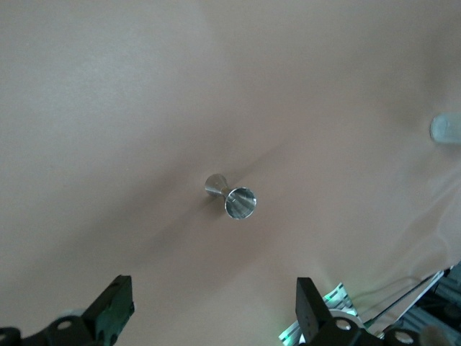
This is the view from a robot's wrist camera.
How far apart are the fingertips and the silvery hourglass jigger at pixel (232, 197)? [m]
About 0.241 m from the silvery hourglass jigger at pixel (232, 197).

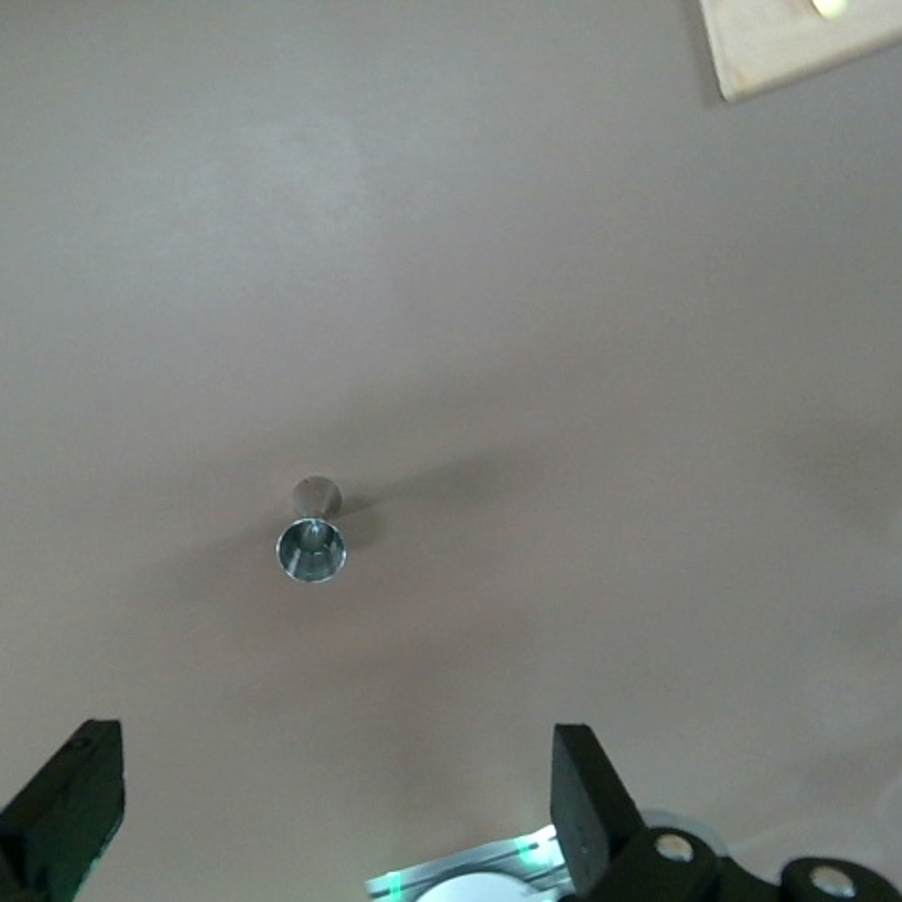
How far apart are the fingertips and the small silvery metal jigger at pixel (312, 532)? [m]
About 0.358 m from the small silvery metal jigger at pixel (312, 532).

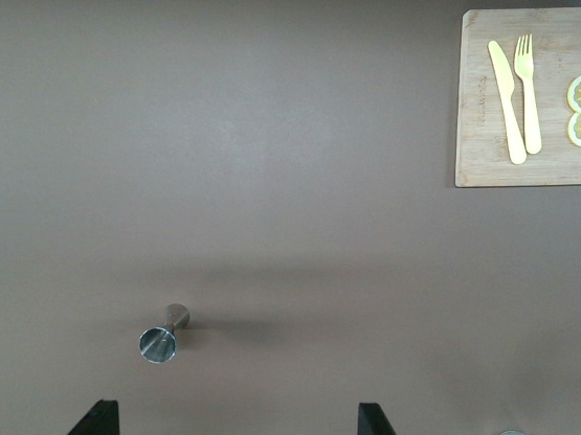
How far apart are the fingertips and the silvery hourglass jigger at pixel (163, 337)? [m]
About 0.381 m from the silvery hourglass jigger at pixel (163, 337).

